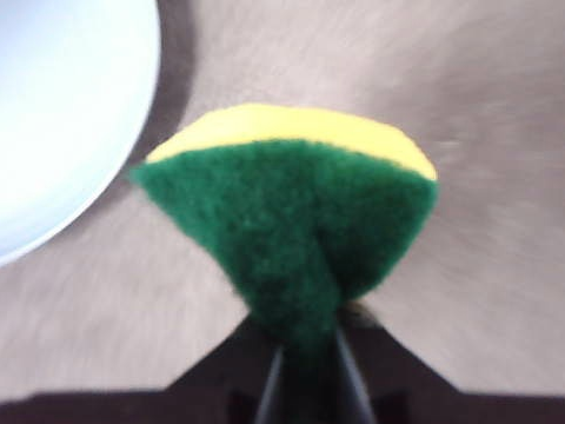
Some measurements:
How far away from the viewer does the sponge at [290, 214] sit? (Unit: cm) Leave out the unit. 9.7
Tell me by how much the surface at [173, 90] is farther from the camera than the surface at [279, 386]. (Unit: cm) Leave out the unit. 16.2
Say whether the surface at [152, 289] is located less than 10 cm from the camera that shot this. no
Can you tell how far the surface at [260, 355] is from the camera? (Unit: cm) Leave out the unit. 9.2
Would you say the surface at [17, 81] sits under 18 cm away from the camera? no
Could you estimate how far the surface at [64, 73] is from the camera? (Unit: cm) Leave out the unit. 25.3
